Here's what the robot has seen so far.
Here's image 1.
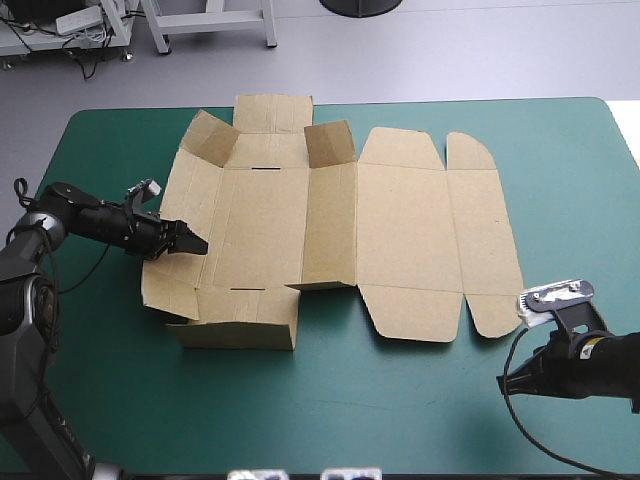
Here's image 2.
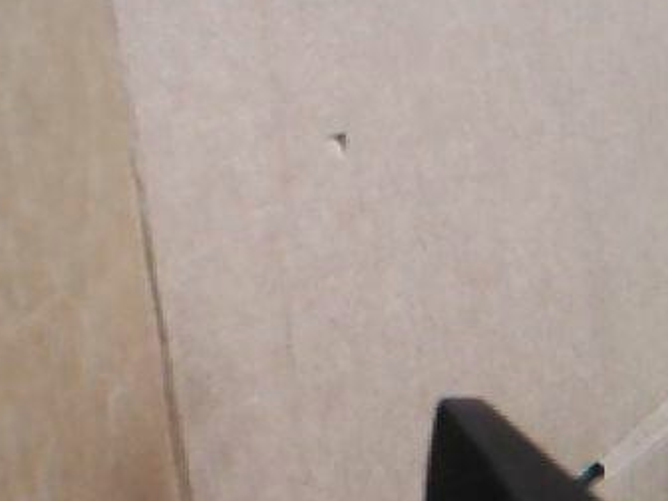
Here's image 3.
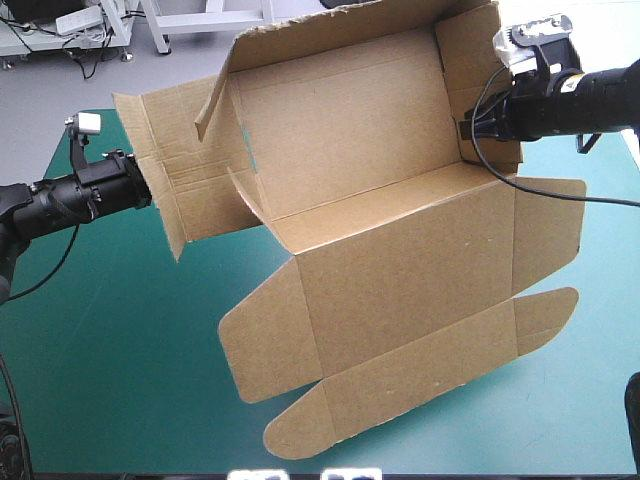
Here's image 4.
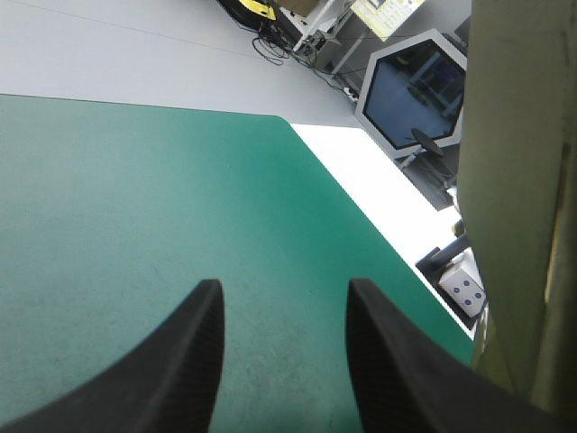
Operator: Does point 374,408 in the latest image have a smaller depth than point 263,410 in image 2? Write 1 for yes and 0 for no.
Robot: 1
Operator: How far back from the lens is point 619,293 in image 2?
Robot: about 22.5 centimeters
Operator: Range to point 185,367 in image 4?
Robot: about 7.8 centimeters
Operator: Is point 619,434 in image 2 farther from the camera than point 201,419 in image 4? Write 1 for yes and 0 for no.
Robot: 1
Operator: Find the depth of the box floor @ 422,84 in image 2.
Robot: about 16.7 centimeters
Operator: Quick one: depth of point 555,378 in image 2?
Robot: about 21.3 centimeters
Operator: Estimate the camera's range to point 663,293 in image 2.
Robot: about 23.9 centimeters
